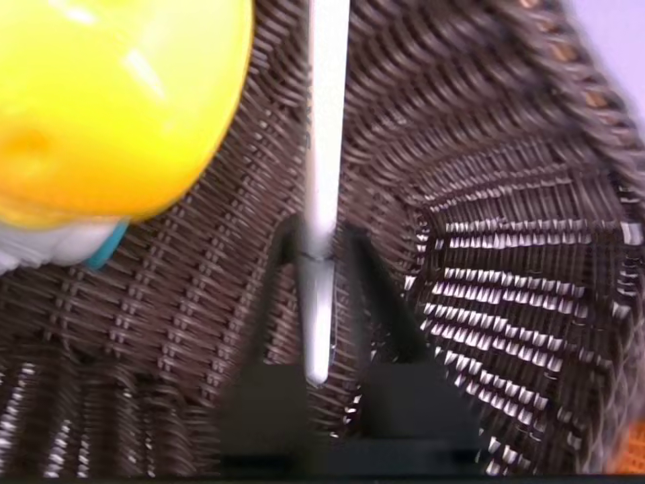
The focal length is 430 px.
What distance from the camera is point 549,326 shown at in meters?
0.18

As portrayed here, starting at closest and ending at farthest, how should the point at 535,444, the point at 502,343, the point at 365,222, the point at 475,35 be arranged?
the point at 475,35, the point at 535,444, the point at 502,343, the point at 365,222

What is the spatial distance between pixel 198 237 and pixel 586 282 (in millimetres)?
154

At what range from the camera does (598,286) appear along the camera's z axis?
0.575 feet

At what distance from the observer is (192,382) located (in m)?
0.17

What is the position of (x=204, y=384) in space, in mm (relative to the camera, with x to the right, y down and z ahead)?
(-49, 58, 174)

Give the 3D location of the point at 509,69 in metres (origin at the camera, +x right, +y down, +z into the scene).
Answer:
(0.058, -0.054, 0.141)

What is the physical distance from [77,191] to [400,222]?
0.586 ft

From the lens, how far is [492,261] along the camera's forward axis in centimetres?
20.6

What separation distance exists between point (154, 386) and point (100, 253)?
64 millimetres

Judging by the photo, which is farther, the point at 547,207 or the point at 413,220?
the point at 413,220

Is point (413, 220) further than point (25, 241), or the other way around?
point (413, 220)

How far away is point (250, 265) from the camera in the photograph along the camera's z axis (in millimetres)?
181

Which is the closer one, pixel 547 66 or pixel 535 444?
pixel 547 66

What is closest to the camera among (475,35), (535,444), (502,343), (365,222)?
(475,35)

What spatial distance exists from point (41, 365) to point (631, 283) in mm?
210

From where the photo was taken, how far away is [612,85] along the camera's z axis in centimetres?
15.1

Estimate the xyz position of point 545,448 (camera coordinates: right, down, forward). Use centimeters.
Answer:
(8.0, 7.5, 16.3)

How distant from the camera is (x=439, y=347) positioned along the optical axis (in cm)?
20.3

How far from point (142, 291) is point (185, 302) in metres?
0.02

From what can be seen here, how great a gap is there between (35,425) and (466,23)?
0.17 m

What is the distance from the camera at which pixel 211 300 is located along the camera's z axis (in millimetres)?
173

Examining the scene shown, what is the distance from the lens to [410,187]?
0.21 meters
